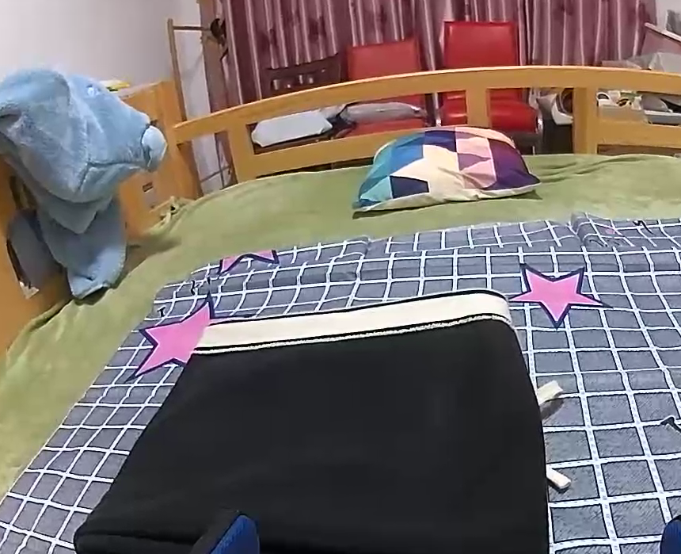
Which is closer: the surface at (373, 269), the surface at (130, 316)? the surface at (373, 269)
How far off is the surface at (255, 239) from whoever took this picture? A rough figure will do. 0.98m
Would the surface at (169, 419) be more than 0.9m from the camera in this shot? Yes or no? no
Could you work out the distance between the surface at (169, 419) and the surface at (545, 381)? A rough figure will do. 0.35m
the depth at the surface at (545, 381)? A rough figure will do. 0.41m
From where this photo was taken, how far away is the surface at (526, 51)? A rough figure will do. 2.23m
Depth to the surface at (665, 491), please. A rough figure will do. 0.26m
If you measured straight from the surface at (130, 316) to the surface at (526, 51) with a ruler, what would you get? A rough figure will do. 2.29m
